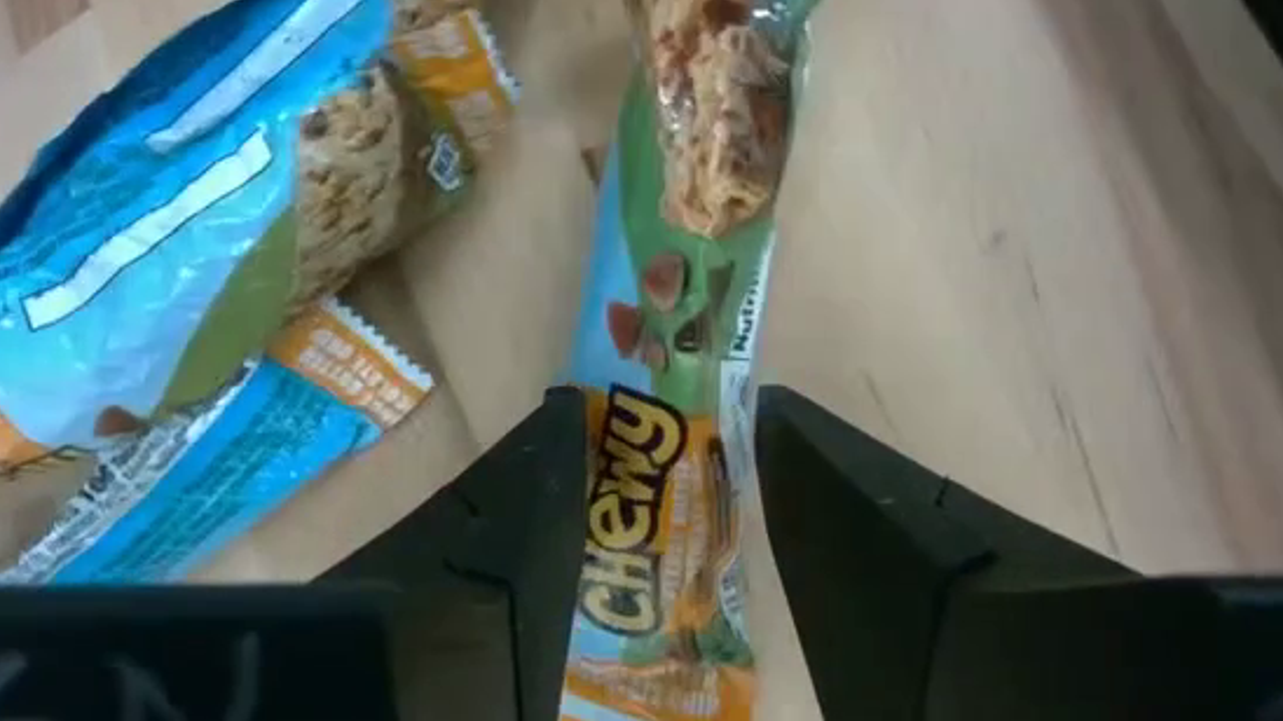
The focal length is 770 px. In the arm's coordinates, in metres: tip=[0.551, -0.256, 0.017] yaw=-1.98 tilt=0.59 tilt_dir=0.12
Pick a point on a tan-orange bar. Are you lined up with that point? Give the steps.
Tan-orange bar: pixel (687, 303)
Spot straight below the gripper: (687, 425)
Offset right in the image ≈ 0.003 m
Offset up in the image ≈ 0.016 m
Image right, in the arm's axes = (cos(yaw), sin(yaw)) = (cos(-1.98), sin(-1.98)) = (-0.398, -0.917)
Image up, in the arm's axes = (-sin(yaw), cos(yaw)) = (0.917, -0.398)
Move = offset right · image right + offset up · image up = 0.003 · (-0.398, -0.917) + 0.016 · (0.917, -0.398) = (0.013, -0.009) m
Goal = tip + move = (0.551, -0.256) + (0.013, -0.009) = (0.564, -0.265) m
Distance to move = √(0.013² + (-0.009)²) = 0.016 m
Lined up (within 0.02 m)? 0.016 < 0.02, so yes
